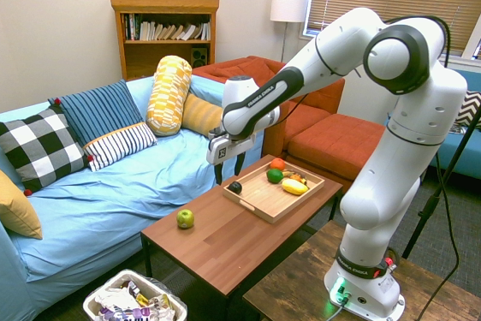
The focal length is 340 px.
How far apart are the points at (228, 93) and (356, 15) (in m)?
0.386
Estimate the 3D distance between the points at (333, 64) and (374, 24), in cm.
10.2
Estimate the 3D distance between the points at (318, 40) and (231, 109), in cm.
26.0
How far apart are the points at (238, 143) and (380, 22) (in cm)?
52.2
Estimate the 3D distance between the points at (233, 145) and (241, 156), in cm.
8.4
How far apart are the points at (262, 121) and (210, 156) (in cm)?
20.7
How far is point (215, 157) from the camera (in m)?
1.042
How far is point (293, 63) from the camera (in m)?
0.775
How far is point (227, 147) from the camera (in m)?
1.067
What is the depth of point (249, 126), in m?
0.877
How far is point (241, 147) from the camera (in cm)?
111.9
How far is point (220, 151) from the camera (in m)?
1.048
